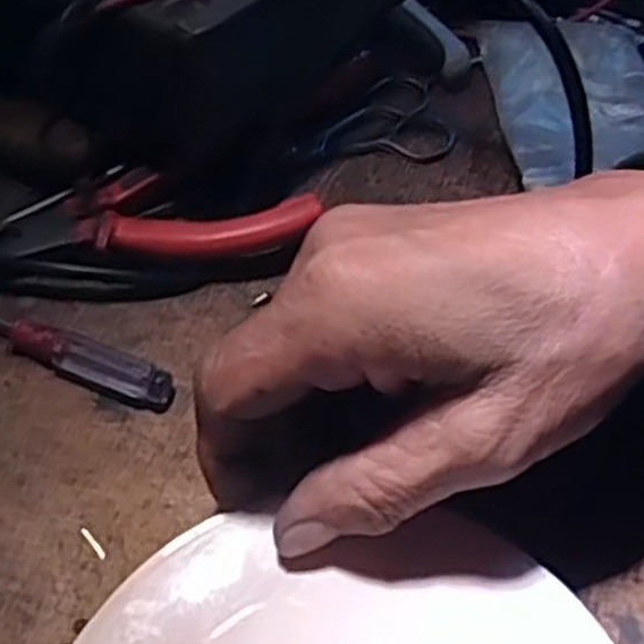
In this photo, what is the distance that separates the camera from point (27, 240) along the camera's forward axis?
303 millimetres

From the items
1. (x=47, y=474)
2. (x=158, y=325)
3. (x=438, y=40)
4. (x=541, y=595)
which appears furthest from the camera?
(x=438, y=40)

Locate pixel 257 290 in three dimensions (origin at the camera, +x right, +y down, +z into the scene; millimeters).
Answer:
(-23, -11, 306)

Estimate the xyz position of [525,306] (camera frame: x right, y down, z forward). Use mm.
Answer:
(47, -4, 202)

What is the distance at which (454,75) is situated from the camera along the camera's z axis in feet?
1.207

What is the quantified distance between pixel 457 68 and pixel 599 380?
20.3 centimetres

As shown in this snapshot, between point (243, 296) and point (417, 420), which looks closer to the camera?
point (417, 420)

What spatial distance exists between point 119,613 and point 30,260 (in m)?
0.131

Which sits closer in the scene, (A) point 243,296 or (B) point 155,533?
(B) point 155,533

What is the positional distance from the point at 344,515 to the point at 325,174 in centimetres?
16.0

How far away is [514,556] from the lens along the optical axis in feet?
0.791

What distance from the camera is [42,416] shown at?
0.908ft

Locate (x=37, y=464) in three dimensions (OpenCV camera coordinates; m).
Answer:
(-0.087, 0.044, 0.267)

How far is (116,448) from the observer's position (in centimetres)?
27.2

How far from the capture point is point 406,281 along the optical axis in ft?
0.647

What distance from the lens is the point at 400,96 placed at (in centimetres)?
36.4

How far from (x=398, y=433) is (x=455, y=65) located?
20.9 centimetres

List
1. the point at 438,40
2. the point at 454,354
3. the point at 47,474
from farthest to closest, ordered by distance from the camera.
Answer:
the point at 438,40 > the point at 47,474 > the point at 454,354

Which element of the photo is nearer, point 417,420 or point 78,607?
point 417,420

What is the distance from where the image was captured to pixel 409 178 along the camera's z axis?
0.342 m

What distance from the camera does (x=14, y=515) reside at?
258 millimetres

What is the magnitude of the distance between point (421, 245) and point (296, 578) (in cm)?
9.6
